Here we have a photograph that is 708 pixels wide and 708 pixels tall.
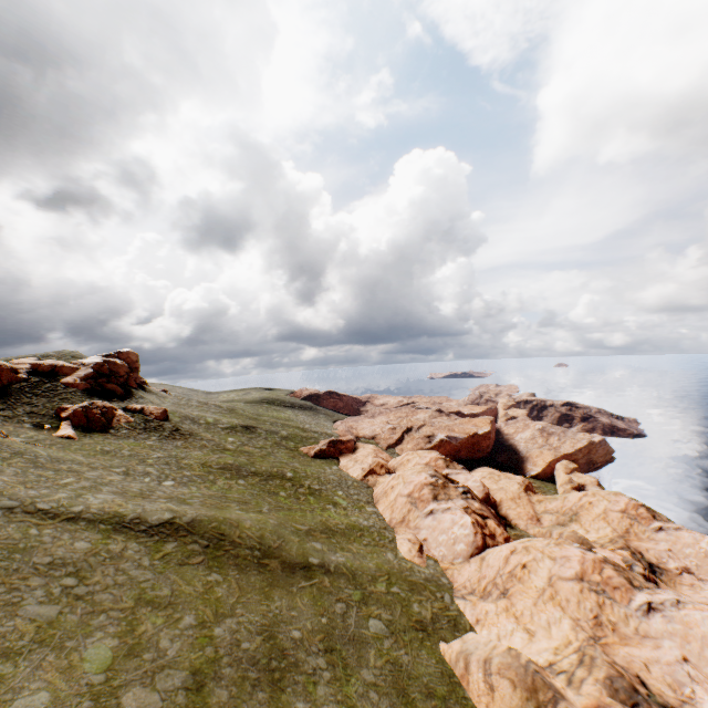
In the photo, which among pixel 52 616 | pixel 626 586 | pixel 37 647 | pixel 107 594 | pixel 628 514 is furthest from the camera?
pixel 628 514

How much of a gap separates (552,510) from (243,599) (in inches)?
1846

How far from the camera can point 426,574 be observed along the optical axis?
29547 mm

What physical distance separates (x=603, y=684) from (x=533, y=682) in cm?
352

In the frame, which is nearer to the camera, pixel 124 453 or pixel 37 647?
pixel 37 647

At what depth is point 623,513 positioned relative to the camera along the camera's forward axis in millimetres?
45375

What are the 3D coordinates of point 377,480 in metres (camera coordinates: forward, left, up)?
(51.12, -3.43, -18.29)

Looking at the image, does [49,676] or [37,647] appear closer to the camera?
[49,676]

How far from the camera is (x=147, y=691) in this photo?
13188 millimetres

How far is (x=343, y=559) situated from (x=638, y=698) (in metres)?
18.3

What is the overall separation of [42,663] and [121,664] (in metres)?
2.59

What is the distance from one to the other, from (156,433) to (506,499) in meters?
50.7

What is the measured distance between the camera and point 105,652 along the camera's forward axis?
1420 cm

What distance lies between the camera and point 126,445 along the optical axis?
43.3 m

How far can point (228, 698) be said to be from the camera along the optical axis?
14.1 m

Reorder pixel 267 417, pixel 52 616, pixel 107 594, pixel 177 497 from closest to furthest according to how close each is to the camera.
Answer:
1. pixel 52 616
2. pixel 107 594
3. pixel 177 497
4. pixel 267 417

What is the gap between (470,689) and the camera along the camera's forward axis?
1844 centimetres

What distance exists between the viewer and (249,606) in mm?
19672

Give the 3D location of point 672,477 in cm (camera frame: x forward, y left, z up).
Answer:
(7550, -6783, -2631)

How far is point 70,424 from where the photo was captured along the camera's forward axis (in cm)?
4334

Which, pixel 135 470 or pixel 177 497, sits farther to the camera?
pixel 135 470

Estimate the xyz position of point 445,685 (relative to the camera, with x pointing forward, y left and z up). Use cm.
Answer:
(1853, -478, -1734)

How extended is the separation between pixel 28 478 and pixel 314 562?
21.0 meters
